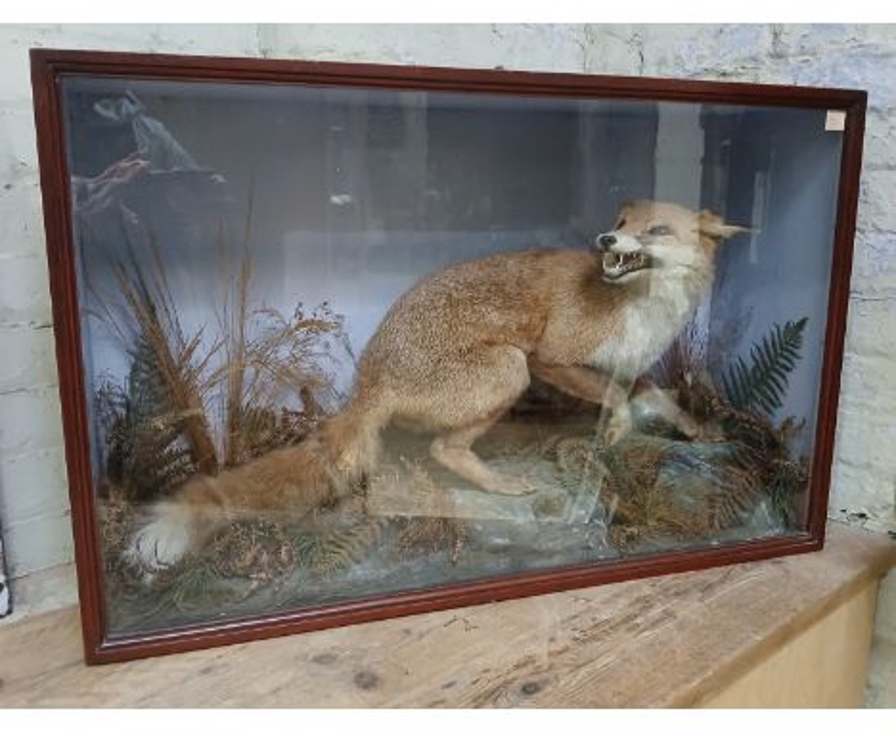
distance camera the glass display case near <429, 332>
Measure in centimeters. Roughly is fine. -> 174 cm
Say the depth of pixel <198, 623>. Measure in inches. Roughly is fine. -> 66 in
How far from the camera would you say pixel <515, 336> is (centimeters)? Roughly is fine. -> 176 cm
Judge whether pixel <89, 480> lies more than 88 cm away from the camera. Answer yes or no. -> Yes
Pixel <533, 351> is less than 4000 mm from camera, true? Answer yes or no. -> Yes
